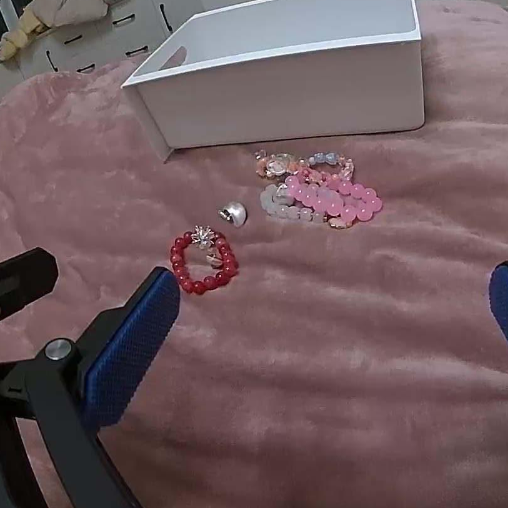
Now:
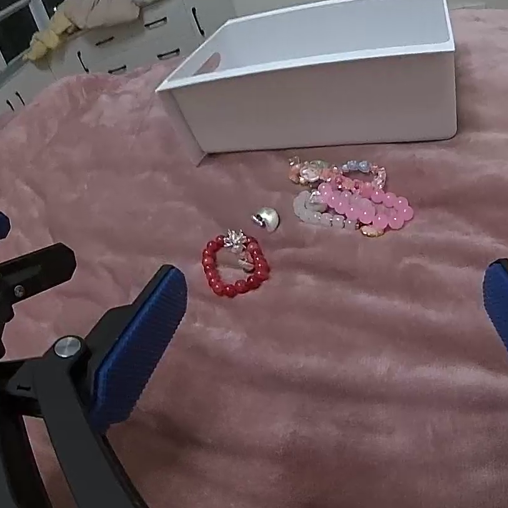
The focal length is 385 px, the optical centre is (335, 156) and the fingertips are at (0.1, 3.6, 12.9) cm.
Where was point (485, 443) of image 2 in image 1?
[465, 435]
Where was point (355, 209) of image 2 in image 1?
[322, 201]
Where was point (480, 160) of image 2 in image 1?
[450, 150]
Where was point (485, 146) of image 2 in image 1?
[456, 135]
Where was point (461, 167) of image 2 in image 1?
[431, 157]
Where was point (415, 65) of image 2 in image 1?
[381, 54]
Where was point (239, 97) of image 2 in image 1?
[205, 90]
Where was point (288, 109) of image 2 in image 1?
[254, 102]
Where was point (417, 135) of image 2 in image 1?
[385, 126]
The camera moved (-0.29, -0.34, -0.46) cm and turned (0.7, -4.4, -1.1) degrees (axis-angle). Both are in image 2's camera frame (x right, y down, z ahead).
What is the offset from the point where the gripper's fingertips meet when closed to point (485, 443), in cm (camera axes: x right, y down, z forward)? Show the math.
Match in image 1: (465, 435)
Lens distortion: too large to triangulate
Estimated depth ≈ 15.0 cm
Right of the camera ≈ 7.9 cm
Down from the camera ≈ 15.2 cm
Offset = (right, down, depth) − fingertips = (7.9, 15.2, 15.0) − (0.1, 3.6, 12.9) = (7.8, 11.6, 2.1) cm
Between the fingers? no
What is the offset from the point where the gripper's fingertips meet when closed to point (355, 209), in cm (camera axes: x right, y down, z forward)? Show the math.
Match in image 1: (322, 201)
Lens distortion: small
Without the rotation = (322, 201) rotated by (-0.7, 4.4, 1.1) degrees = (351, 206)
Shift in x = 351 − 355 = -4 px, too small to triangulate
Estimated depth ≈ 31.1 cm
Right of the camera = (x − centre x) × depth ÷ focal length = (355 − 335) × 31.1 ÷ 385 = 1.6 cm
Down from the camera = (y − centre y) × depth ÷ focal length = (209 − 156) × 31.1 ÷ 385 = 4.3 cm
Offset = (right, down, depth) − fingertips = (1.6, 4.3, 31.1) − (0.1, 3.6, 12.9) = (1.5, 0.7, 18.2) cm
Between the fingers? no
